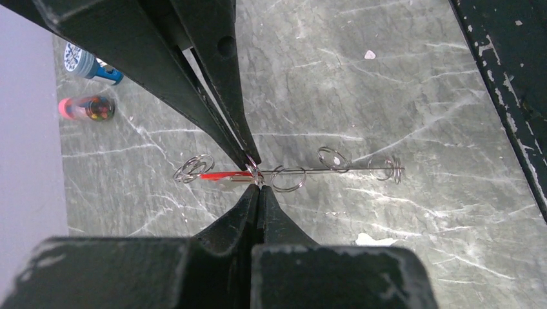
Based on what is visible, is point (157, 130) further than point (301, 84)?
Yes

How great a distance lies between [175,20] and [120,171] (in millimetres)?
448

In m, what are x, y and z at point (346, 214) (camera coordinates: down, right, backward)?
(0.057, 0.072, -0.270)

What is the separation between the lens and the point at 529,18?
20.6cm

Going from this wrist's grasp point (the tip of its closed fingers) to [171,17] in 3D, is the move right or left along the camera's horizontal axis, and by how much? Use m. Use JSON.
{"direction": "left", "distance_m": 0.027}

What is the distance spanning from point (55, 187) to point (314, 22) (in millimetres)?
599

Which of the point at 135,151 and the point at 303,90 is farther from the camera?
the point at 135,151

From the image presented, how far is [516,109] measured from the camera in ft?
0.68

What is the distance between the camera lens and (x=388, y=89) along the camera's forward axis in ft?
0.84

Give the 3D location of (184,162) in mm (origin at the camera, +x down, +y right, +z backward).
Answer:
(9, -125, -392)

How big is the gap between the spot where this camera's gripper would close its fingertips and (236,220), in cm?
5.6

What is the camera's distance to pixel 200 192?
14.65 inches

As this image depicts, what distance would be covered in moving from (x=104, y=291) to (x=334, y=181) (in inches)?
10.27

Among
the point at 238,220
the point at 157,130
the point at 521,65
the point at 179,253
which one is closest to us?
the point at 179,253

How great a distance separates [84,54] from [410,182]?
0.48 meters

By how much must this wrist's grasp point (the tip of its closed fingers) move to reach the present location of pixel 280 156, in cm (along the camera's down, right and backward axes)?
(-1.8, 1.4, -16.3)

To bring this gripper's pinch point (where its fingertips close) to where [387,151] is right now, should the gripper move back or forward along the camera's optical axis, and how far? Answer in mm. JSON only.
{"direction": "forward", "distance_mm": 105}

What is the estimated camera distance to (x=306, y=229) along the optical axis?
291mm

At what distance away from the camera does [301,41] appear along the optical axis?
0.31 m

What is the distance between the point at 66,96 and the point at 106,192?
265 mm

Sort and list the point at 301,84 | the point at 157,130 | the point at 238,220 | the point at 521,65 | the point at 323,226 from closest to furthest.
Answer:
the point at 238,220 < the point at 521,65 < the point at 323,226 < the point at 301,84 < the point at 157,130

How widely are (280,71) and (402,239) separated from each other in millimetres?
213

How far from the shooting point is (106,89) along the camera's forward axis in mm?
511

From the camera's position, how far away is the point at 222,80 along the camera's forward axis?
11.8cm

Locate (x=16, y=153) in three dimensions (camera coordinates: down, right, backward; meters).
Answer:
(-0.005, -0.494, -0.530)

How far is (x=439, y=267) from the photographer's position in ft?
0.75

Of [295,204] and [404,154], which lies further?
[295,204]
